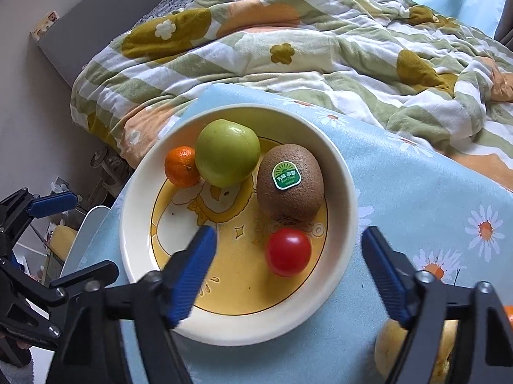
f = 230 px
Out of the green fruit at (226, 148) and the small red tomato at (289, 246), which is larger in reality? the green fruit
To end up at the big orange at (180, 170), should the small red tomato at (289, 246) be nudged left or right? left
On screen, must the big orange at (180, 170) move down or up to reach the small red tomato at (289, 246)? down
